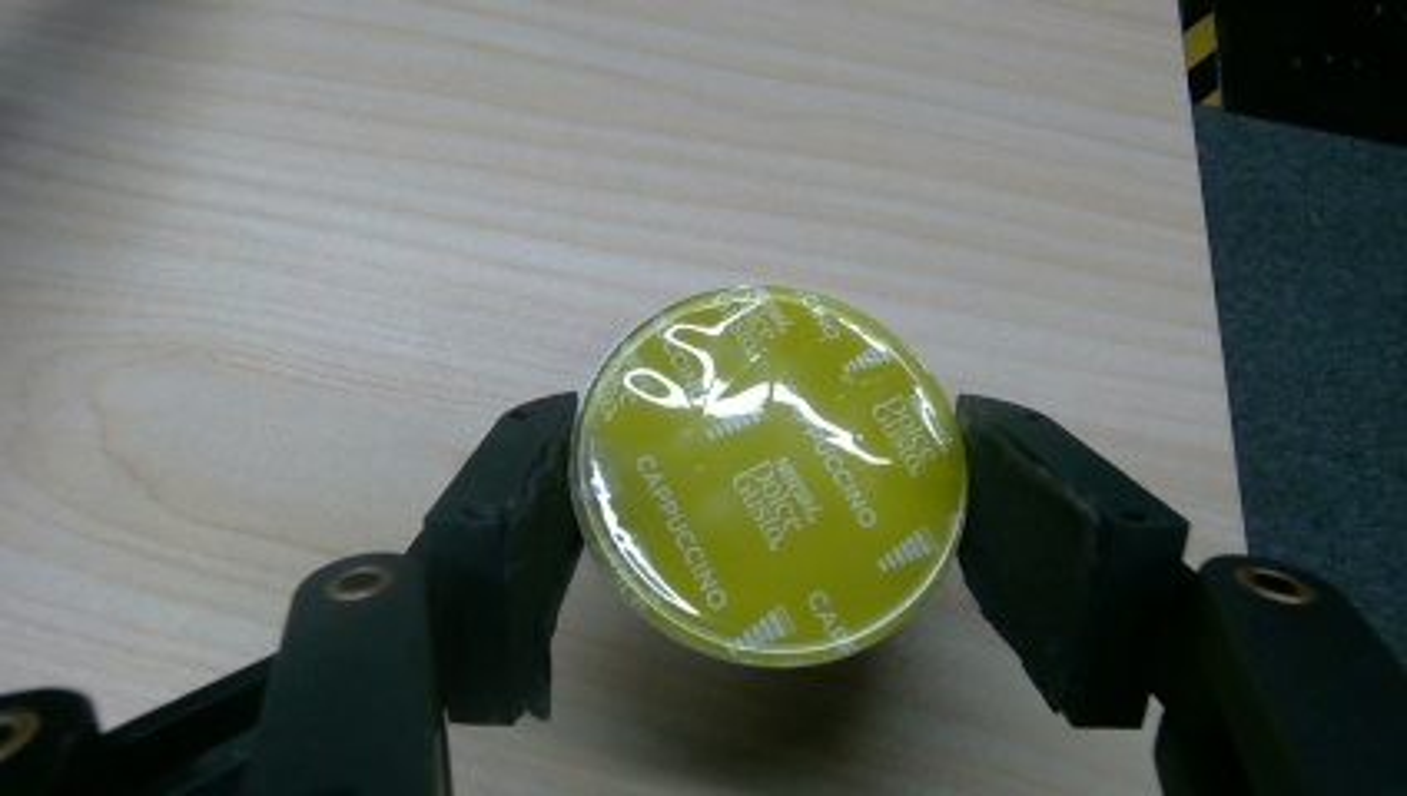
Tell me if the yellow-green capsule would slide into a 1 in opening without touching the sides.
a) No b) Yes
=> a) No
